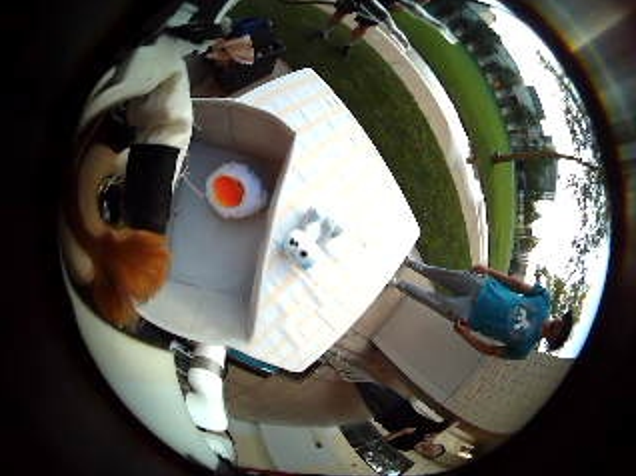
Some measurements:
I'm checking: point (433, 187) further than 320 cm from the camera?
no
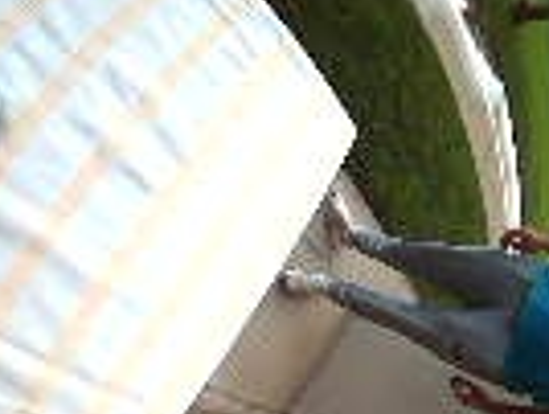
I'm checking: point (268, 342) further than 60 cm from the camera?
yes
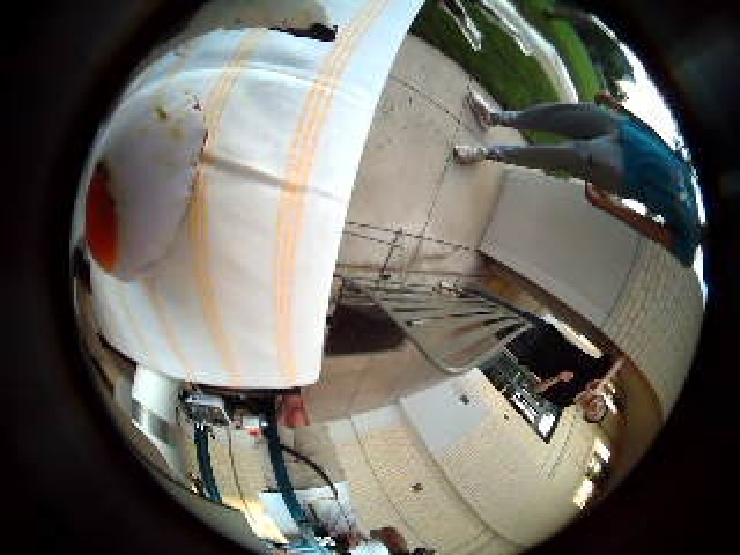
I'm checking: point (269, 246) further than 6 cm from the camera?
yes
